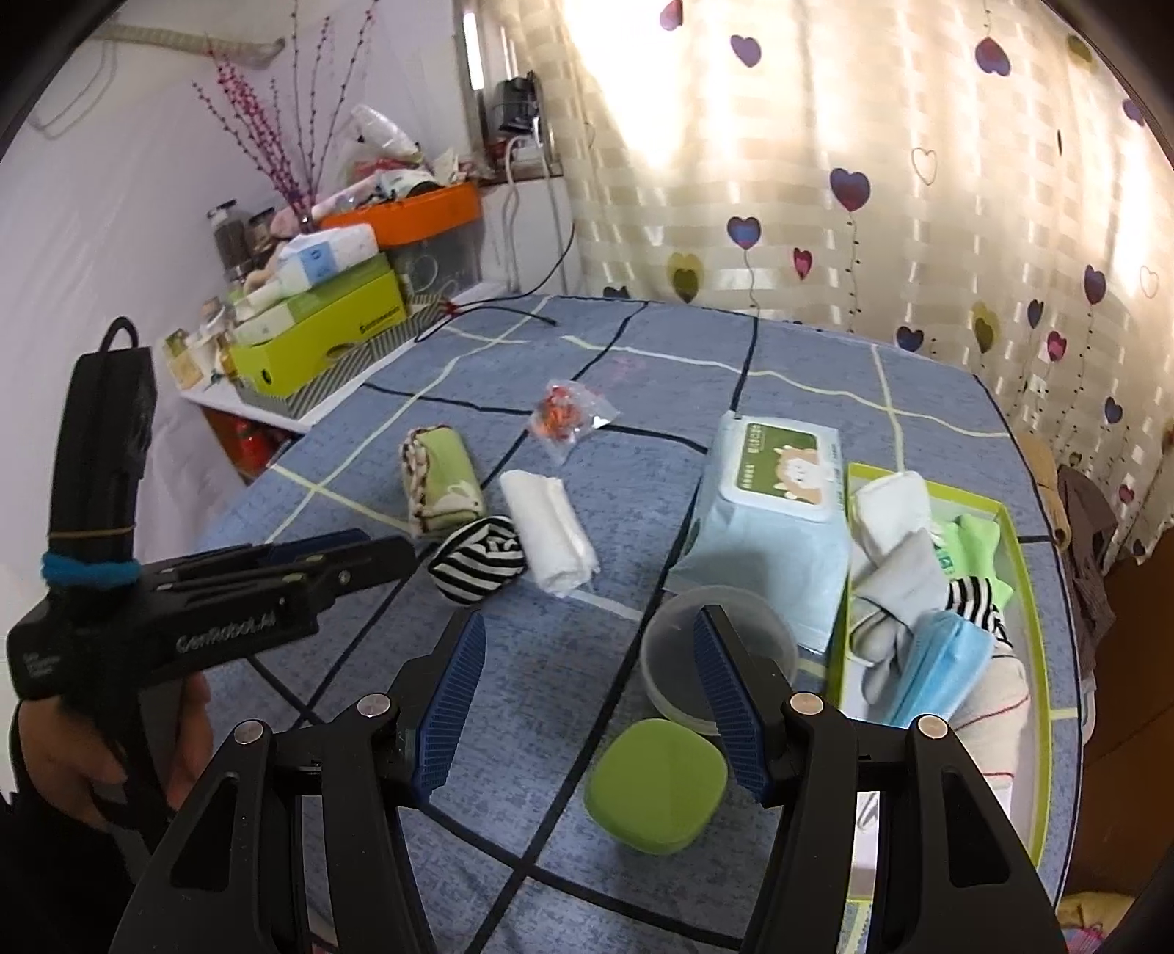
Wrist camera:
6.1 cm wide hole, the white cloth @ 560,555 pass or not yes
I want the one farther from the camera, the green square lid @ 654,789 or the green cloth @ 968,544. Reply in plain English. Of the green square lid @ 654,789 and the green cloth @ 968,544, the one farther from the camera is the green cloth.
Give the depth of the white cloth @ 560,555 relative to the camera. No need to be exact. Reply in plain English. The white cloth @ 560,555 sits 27 cm from the camera.
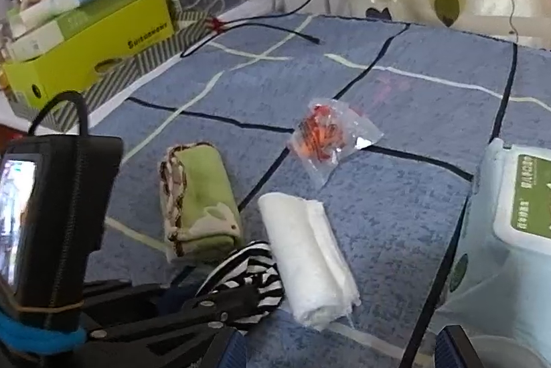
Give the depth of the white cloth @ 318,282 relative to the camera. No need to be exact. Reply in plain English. The white cloth @ 318,282 sits 23 cm from the camera.
